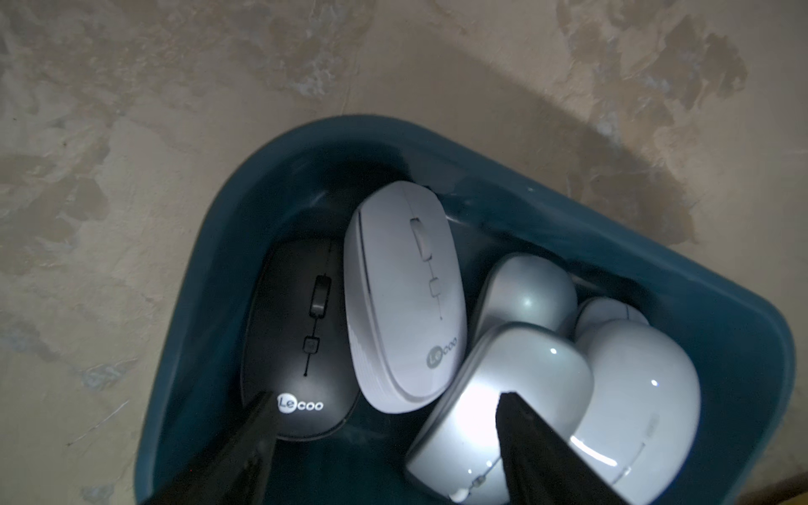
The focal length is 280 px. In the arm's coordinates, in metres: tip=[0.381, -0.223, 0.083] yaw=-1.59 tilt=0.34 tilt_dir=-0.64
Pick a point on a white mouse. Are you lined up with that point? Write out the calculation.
White mouse: pixel (405, 302)
Where the gripper would land: (385, 384)
Error right in the picture ≈ 0.008 m
Error up in the picture ≈ 0.027 m
Picture right, in the arm's axes = (cos(yaw), sin(yaw)) = (cos(-1.59), sin(-1.59)) = (-0.019, -1.000)
Picture up, in the arm's axes = (-sin(yaw), cos(yaw)) = (1.000, -0.019)
Move = error right × picture right + error up × picture up = 0.008 × (-0.019, -1.000) + 0.027 × (1.000, -0.019) = (0.027, -0.009) m
New position = tip + move = (0.381, -0.223) + (0.027, -0.009) = (0.408, -0.232) m
Distance to move = √(0.027² + (-0.009)²) = 0.028 m
Lined up (within 0.02 m)? 0.028 ≥ 0.02, so no
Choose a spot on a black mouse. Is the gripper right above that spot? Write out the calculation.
Black mouse: pixel (296, 362)
Where the gripper would land: (385, 384)
Error right in the picture ≈ -0.035 m
Error up in the picture ≈ -0.002 m
Picture right, in the arm's axes = (cos(yaw), sin(yaw)) = (cos(-1.59), sin(-1.59)) = (-0.019, -1.000)
Picture up, in the arm's axes = (-sin(yaw), cos(yaw)) = (1.000, -0.019)
Move = error right × picture right + error up × picture up = -0.035 × (-0.019, -1.000) + (-0.002) × (1.000, -0.019) = (-0.001, 0.035) m
New position = tip + move = (0.381, -0.223) + (-0.001, 0.035) = (0.380, -0.188) m
Distance to move = √((-0.001)² + 0.035²) = 0.035 m
Lined up (within 0.02 m)? 0.035 ≥ 0.02, so no
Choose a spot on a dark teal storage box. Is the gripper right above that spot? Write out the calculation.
Dark teal storage box: pixel (335, 474)
Where the gripper would land: (385, 384)
Error right in the picture ≈ -0.021 m
Error up in the picture ≈ -0.072 m
Picture right, in the arm's axes = (cos(yaw), sin(yaw)) = (cos(-1.59), sin(-1.59)) = (-0.019, -1.000)
Picture up, in the arm's axes = (-sin(yaw), cos(yaw)) = (1.000, -0.019)
Move = error right × picture right + error up × picture up = -0.021 × (-0.019, -1.000) + (-0.072) × (1.000, -0.019) = (-0.072, 0.022) m
New position = tip + move = (0.381, -0.223) + (-0.072, 0.022) = (0.309, -0.201) m
Distance to move = √((-0.072)² + 0.022²) = 0.075 m
Lined up (within 0.02 m)? 0.075 ≥ 0.02, so no
